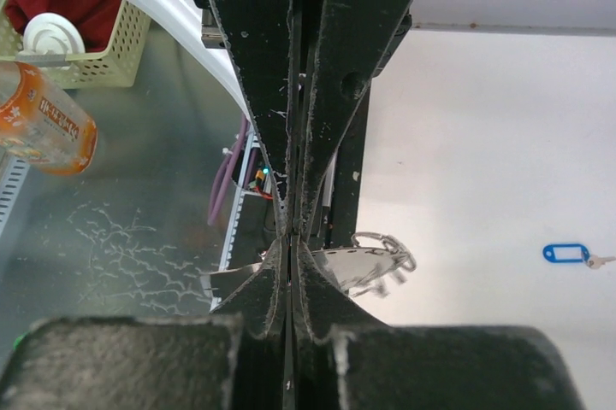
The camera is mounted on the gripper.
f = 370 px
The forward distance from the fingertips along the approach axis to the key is 13.3 centimeters.
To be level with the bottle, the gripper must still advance 26.7 centimeters.
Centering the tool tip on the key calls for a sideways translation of 35.3 centimeters to the right.
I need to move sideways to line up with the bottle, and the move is 30.9 centimeters to the left.
